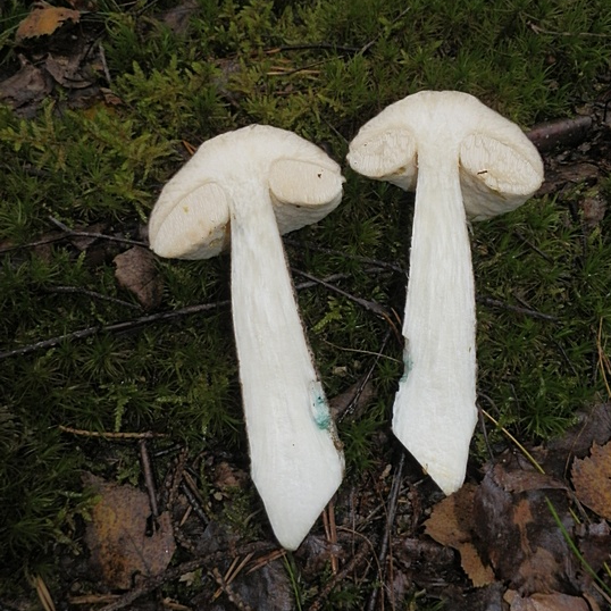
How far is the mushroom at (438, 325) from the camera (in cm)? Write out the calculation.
Endpoints: (481, 103), (393, 434)
Real size ≈ 15.5 cm
Apparent size = √((481 − 393)² + (434 − 103)²) = 342 px
Focal length ≈ 630 px
Distance from the camera = focal length × real size ÷ apparent size = 630 × 15.5 ÷ 342 = 28.6 cm
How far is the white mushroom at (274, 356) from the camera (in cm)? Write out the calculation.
Endpoints: (284, 129), (282, 546)
Real size ≈ 18.1 cm
Apparent size = √((284 − 282)² + (546 − 129)²) = 417 px
Distance from the camera = focal length × real size ÷ apparent size = 630 × 18.1 ÷ 417 = 27.3 cm
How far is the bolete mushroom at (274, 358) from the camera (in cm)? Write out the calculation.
Endpoints: (288, 131), (285, 549)
Real size ≈ 18.2 cm
Apparent size = √((288 − 285)² + (549 − 131)²) = 418 px
Distance from the camera = focal length × real size ÷ apparent size = 630 × 18.2 ÷ 418 = 27.4 cm
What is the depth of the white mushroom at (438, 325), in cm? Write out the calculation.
Endpoints: (481, 103), (393, 434)
Real size ≈ 15.5 cm
Apparent size = √((481 − 393)² + (434 − 103)²) = 342 px
Distance from the camera = focal length × real size ÷ apparent size = 630 × 15.5 ÷ 342 = 28.6 cm
